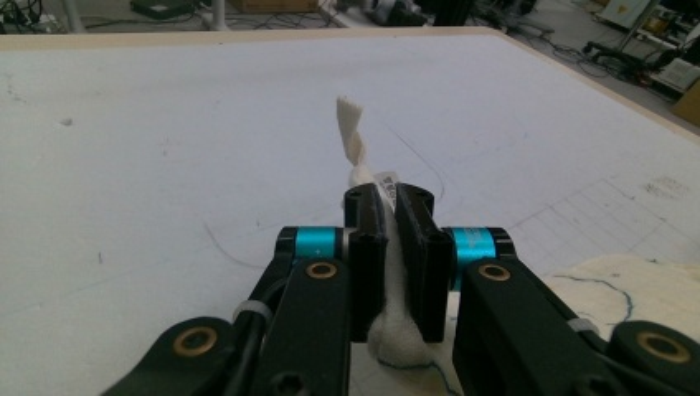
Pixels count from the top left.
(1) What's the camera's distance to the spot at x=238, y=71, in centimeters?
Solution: 27.8 centimeters.
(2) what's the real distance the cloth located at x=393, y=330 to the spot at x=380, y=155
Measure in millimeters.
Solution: 165 millimeters.
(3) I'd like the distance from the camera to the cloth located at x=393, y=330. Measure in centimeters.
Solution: 8.2 centimeters.
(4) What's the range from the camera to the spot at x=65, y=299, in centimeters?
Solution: 13.1 centimeters.
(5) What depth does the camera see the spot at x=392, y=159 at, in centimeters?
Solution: 23.6 centimeters.
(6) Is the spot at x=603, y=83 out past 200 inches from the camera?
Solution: No.
